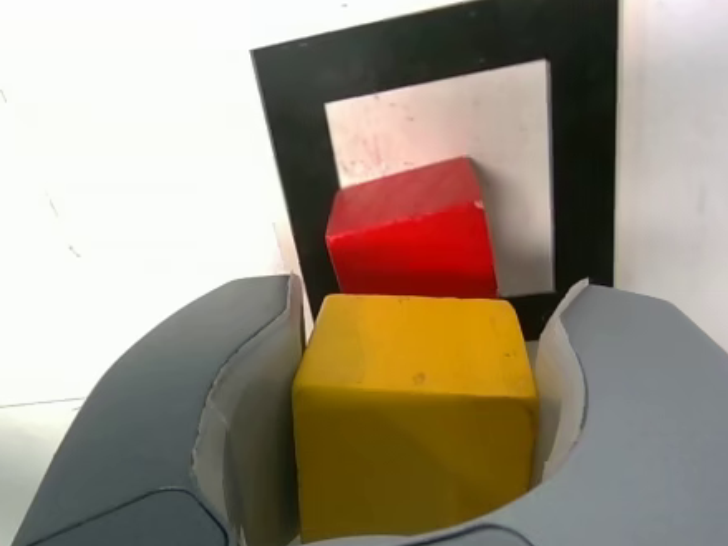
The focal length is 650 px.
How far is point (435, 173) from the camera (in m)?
0.183
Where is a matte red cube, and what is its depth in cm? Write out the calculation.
Pixel: (405, 233)
Edges: (330, 255), (487, 225)
Apparent size = sqrt((487 - 330)**2 + (255 - 225)**2) = 160 px
True size ~ 4.0 cm
Depth = focal length * true size / apparent size = 650 * 4.0 / 160 = 16.2 cm
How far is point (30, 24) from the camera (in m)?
0.187
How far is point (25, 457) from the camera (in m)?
0.279
